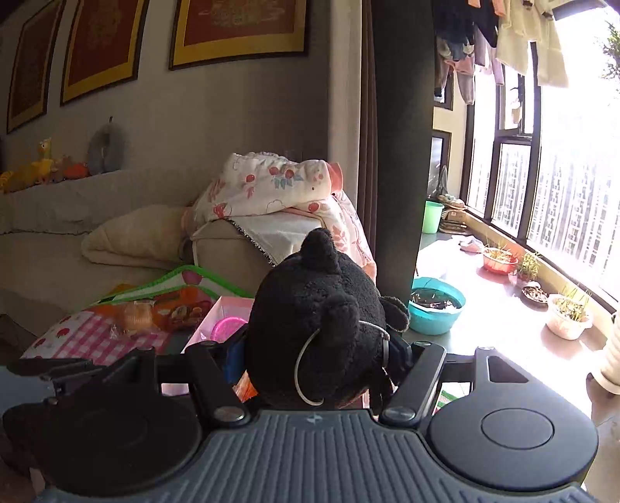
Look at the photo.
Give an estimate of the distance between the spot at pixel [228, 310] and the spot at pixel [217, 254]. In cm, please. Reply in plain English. It's about 15.3 cm.
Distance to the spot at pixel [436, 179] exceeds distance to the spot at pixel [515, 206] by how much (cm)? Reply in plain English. It's 100.3 cm farther away.
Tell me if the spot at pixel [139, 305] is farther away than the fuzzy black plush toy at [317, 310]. Yes
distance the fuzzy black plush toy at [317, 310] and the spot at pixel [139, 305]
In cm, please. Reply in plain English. About 43.7 cm, straight-line.
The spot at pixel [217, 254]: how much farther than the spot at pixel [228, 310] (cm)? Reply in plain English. By about 11.5 cm.
